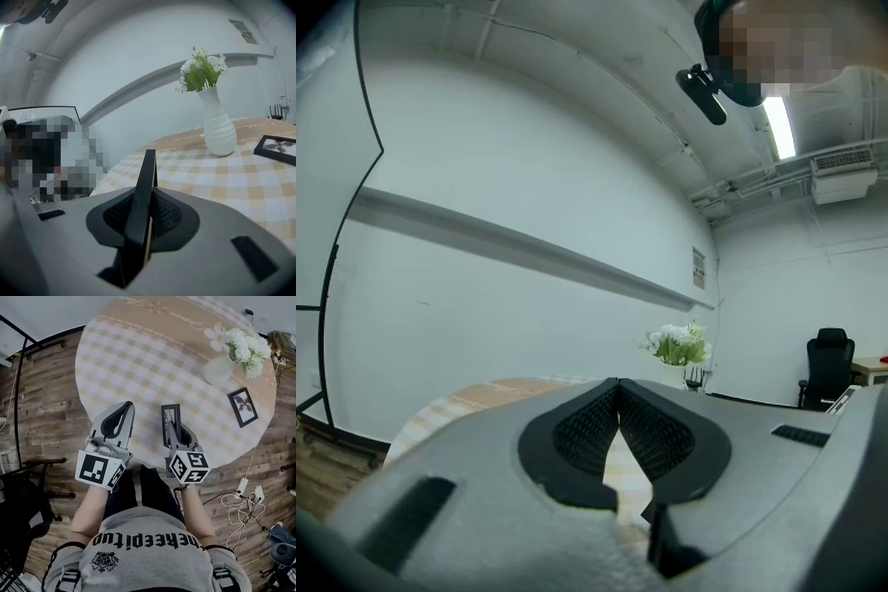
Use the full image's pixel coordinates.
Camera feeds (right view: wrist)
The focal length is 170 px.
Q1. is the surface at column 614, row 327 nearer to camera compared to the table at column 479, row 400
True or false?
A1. False

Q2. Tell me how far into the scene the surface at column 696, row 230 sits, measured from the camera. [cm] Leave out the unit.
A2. 222.0

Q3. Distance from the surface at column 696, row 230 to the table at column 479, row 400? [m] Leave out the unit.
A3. 2.904

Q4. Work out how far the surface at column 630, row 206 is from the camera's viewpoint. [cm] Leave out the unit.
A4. 146.4

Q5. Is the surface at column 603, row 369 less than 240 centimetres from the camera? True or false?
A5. True

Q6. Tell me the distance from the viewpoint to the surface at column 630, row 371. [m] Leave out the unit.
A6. 1.544

